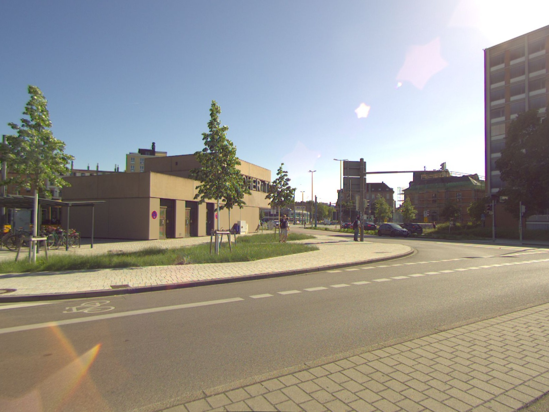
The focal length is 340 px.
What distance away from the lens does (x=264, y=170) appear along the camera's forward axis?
1646 inches

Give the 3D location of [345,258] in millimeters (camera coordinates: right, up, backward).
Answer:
(2458, -1748, -11902)

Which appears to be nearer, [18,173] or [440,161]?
[18,173]

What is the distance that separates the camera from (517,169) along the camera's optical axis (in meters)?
45.4

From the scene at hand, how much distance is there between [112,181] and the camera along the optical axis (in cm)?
2392

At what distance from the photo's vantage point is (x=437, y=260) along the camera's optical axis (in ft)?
39.4

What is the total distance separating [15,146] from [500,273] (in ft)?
49.4

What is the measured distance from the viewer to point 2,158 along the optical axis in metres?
10.7

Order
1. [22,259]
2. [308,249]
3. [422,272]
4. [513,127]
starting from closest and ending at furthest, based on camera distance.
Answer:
[422,272], [22,259], [308,249], [513,127]

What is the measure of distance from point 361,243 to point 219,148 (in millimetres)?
10564

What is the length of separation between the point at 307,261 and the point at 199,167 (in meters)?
5.76

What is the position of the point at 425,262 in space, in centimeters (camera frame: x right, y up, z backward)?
(505, -182, -1160)

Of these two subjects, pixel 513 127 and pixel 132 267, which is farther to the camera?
pixel 513 127

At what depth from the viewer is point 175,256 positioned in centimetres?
1227

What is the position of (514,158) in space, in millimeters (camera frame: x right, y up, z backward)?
(31630, 6014, -46540)

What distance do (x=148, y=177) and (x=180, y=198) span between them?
3.74m

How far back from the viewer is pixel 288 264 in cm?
1025

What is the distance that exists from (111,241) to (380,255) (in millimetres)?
15638

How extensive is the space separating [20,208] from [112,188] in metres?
6.30

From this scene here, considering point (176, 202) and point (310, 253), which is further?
point (176, 202)

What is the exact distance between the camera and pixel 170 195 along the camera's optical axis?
81.8ft

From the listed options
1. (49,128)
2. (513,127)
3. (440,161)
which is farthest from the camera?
(513,127)

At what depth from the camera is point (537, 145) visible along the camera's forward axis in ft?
143
